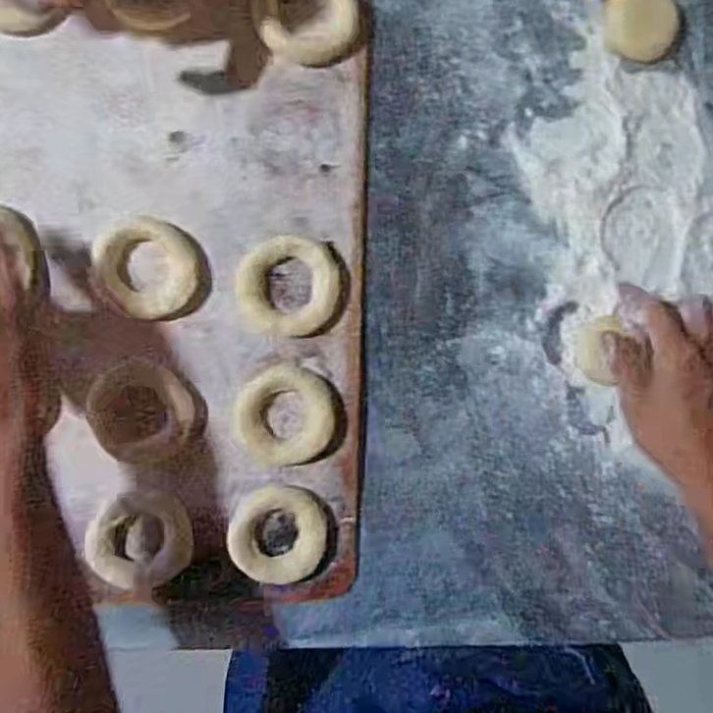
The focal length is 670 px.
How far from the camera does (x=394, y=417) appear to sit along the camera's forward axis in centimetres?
51.7

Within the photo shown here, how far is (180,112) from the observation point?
48.8 centimetres

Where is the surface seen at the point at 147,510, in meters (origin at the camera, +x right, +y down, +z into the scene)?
(-0.152, 0.112, 0.487)

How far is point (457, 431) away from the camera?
0.52 metres

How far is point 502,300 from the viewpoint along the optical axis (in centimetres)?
52.0

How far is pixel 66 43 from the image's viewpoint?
47.3 cm

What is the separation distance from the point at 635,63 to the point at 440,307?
245mm

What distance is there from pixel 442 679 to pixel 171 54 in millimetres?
513

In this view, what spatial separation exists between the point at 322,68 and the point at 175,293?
0.20 metres

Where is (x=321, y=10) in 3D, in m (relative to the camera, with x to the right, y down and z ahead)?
(-0.026, -0.255, 0.491)

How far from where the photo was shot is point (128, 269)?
47.9cm

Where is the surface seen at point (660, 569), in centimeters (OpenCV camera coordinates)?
(24.4, 17.0, 53.4)

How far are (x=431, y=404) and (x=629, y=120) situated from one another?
0.27 m

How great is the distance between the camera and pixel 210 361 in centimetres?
49.1

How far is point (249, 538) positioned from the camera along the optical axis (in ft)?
1.63

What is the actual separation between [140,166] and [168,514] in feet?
0.84

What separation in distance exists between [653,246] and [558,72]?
15.5 cm

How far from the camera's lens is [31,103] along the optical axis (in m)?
0.48
